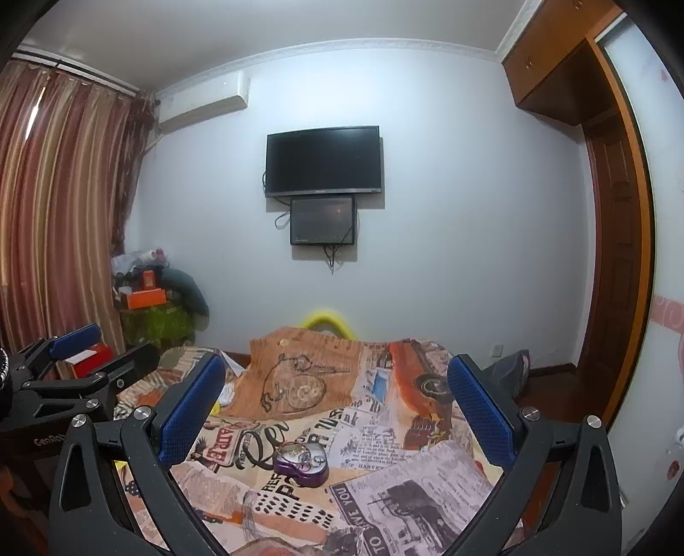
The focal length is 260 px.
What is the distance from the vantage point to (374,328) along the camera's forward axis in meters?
1.671

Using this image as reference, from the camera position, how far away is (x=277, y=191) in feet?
5.109

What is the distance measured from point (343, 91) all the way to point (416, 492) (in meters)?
2.001

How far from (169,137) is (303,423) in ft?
7.731

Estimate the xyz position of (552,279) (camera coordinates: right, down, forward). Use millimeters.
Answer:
(1572, -20, 1416)

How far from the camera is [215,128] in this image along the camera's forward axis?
162.8 cm

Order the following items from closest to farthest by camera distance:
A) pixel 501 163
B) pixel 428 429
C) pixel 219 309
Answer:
pixel 428 429
pixel 501 163
pixel 219 309

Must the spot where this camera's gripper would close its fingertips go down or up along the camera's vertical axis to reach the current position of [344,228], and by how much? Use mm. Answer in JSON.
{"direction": "up", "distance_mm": 354}

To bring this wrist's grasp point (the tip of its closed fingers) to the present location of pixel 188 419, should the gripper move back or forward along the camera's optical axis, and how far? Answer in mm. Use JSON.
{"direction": "back", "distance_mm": 51}

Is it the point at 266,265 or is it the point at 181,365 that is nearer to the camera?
the point at 181,365

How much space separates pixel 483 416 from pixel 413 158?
167.6cm

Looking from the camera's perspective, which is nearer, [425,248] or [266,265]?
[425,248]

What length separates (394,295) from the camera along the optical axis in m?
1.618

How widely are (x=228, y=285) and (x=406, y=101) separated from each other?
69.68 inches

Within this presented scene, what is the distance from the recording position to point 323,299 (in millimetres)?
1691

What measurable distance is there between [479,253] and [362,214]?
78.8 centimetres

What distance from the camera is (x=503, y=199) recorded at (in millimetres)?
1407

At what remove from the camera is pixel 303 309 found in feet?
5.647

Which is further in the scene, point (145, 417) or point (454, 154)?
point (454, 154)

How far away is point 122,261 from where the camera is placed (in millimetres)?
1548

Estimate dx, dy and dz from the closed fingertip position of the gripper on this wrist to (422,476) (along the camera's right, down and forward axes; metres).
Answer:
(0.157, 0.307, 0.228)

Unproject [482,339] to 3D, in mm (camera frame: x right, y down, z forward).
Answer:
(1020, 390, 1572)

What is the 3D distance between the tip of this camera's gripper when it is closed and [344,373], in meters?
0.744

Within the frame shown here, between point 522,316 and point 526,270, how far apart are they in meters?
0.319

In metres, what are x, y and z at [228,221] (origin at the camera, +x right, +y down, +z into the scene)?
(-0.726, -0.427, 1.709)

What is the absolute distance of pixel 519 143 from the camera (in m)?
1.313

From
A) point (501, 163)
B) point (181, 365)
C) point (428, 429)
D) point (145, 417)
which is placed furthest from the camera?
point (501, 163)
